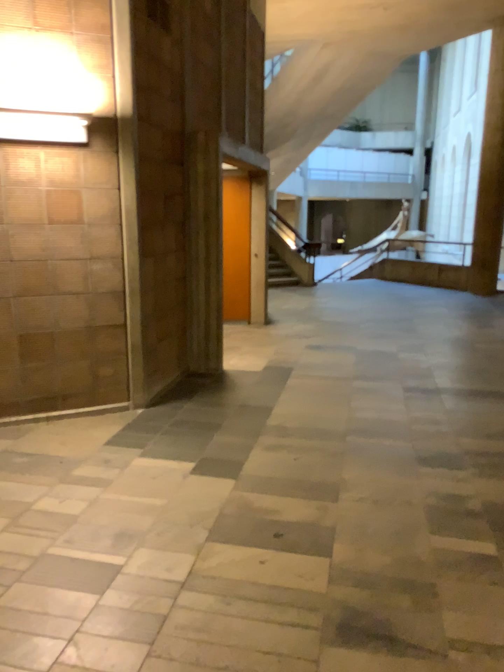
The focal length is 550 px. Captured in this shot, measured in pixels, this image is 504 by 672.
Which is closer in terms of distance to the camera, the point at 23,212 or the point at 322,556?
the point at 322,556

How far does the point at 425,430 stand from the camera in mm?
4059

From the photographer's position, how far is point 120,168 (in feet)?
13.3

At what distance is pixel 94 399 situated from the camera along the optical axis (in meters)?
4.28

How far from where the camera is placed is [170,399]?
4.61m

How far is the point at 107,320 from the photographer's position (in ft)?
13.8

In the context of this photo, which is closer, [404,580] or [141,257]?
[404,580]

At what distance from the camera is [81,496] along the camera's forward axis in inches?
120

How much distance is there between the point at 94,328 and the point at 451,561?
9.47ft

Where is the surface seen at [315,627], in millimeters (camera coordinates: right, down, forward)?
(245, 1144, 2102)

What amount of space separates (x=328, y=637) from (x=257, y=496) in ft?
3.51

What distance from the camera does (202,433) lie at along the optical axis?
393 cm

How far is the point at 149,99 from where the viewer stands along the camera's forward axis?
4.14 metres

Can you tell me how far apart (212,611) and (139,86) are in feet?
11.5

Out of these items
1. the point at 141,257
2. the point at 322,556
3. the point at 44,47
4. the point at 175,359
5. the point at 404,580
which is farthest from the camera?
the point at 175,359

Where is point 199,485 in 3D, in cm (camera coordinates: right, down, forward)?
(-30, 91, 318)

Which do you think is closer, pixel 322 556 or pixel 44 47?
pixel 322 556

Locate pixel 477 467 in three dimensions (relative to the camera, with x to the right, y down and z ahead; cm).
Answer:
(143, 88, 347)

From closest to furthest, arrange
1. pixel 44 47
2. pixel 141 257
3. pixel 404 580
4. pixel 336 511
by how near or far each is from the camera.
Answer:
pixel 404 580, pixel 336 511, pixel 44 47, pixel 141 257

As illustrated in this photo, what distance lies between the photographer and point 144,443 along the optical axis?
3732 millimetres

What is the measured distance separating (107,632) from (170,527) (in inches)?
28.5

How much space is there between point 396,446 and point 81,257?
262 cm

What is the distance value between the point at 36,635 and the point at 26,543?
2.12 feet
